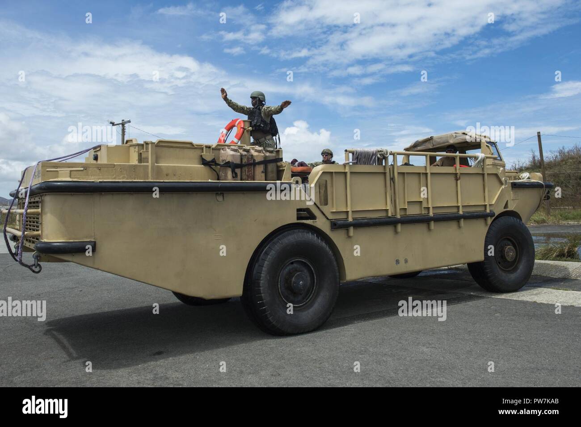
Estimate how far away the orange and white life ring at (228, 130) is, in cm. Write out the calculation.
Edges: (217, 142), (243, 120)
True size: about 38.7 cm
Apparent size = sqrt((243 - 217)^2 + (142 - 120)^2) = 34 px
Focal length: about 490 px
Depth = focal length * true size / apparent size = 490 * 38.7 / 34 = 557.7 cm
